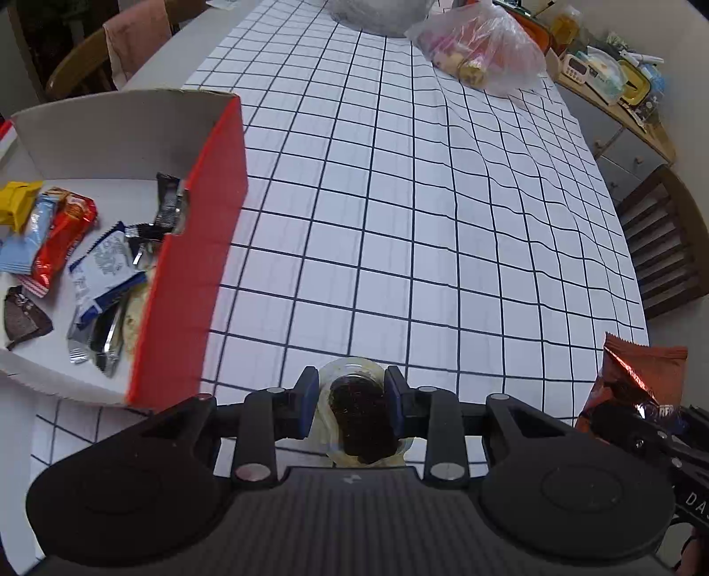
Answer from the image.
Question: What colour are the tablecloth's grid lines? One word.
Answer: Black

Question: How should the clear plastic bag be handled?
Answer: Grip it gently to avoid tearing

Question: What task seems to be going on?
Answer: Small wrapped items seem to be being sorted into or out of an open box.

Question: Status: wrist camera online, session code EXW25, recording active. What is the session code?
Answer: EXW25

Question: Does the spot at x=352, y=336 appear closer to the camera than the spot at x=464, y=277 in this picture? Reply YES or NO.
Answer: YES

Question: Work out how far the red box at x=190, y=283 is from the camera's viewpoint.
Answer: about 18.4 cm

